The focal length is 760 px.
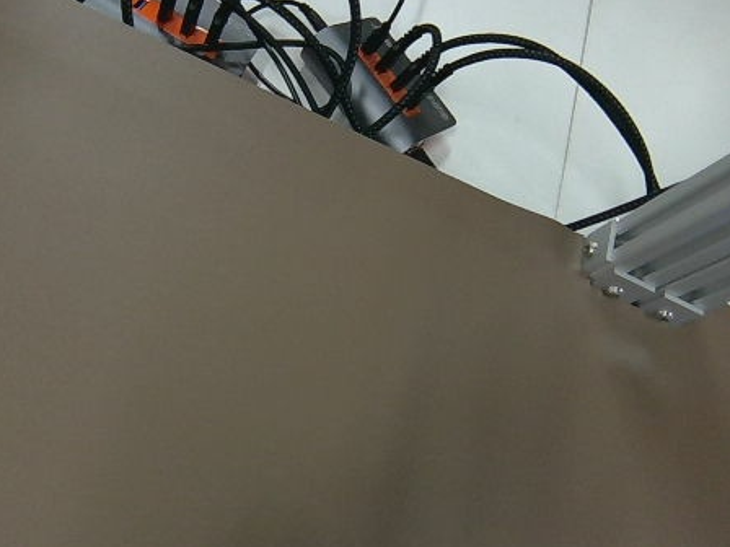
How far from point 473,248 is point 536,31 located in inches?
10.85

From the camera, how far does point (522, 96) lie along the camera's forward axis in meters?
0.57

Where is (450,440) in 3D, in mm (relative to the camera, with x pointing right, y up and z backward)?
(40, -78, -360)

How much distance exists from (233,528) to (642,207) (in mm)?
256

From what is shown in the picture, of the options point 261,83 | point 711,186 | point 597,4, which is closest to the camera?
point 711,186

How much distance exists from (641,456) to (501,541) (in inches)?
3.83

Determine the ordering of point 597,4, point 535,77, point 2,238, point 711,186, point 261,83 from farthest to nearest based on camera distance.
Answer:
point 597,4 > point 535,77 > point 261,83 > point 711,186 > point 2,238

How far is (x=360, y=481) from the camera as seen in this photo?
1.100 feet

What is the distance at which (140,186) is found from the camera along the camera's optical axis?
346 millimetres

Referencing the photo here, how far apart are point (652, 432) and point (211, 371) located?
236 mm

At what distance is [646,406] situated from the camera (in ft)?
1.35

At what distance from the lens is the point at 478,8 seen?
58.2 cm

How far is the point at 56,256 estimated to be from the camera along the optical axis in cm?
31.9

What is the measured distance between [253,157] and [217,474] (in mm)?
155

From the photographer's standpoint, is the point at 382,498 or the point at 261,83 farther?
the point at 261,83

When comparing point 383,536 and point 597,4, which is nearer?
point 383,536

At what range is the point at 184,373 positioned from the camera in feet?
1.06

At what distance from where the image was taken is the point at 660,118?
24.46 inches

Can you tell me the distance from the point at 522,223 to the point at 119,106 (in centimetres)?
21.9

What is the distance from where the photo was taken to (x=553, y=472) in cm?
37.5

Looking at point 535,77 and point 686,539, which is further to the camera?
point 535,77

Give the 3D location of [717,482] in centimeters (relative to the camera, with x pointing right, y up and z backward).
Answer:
(18.7, -11.1, -41.2)

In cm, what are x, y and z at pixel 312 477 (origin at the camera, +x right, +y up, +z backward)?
(-2.3, -8.8, -32.8)
